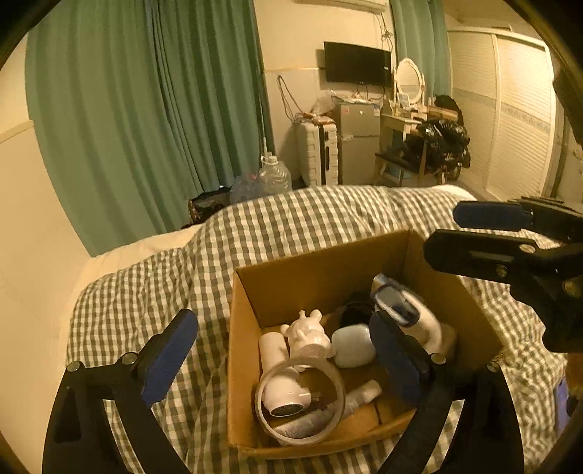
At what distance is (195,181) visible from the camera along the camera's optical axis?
2.05m

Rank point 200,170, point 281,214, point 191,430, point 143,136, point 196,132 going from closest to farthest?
point 191,430
point 281,214
point 143,136
point 196,132
point 200,170

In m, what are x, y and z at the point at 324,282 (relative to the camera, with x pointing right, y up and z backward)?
(0.048, -0.037, -0.256)

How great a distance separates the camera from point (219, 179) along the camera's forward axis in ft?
7.12

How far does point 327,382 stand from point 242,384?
0.358 ft

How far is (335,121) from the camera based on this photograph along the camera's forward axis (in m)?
1.66

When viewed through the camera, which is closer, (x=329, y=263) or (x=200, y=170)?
(x=329, y=263)

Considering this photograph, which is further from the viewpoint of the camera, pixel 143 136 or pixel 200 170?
pixel 200 170

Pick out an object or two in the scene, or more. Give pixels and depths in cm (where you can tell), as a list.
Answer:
- white figurine [308,334]: 22.9 cm
- tape ring [300,399]
- pale blue mouse [352,345]: 22.2 cm
- checked bedspread [153,292]: 35.7 cm
- open cardboard box [317,270]: 24.5 cm
- white cylinder [279,379]: 19.0 cm

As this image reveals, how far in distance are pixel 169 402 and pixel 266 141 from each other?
2189mm

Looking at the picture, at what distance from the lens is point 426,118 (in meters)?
1.67

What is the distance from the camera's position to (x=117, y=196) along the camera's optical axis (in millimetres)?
858

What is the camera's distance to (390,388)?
19.2cm

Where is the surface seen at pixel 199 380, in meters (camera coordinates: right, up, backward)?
(-0.100, -0.156, -0.223)

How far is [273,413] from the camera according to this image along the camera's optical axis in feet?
0.58

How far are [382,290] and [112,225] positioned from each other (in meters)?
1.11

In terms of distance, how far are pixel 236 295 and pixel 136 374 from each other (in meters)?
0.15

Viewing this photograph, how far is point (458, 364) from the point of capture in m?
0.16
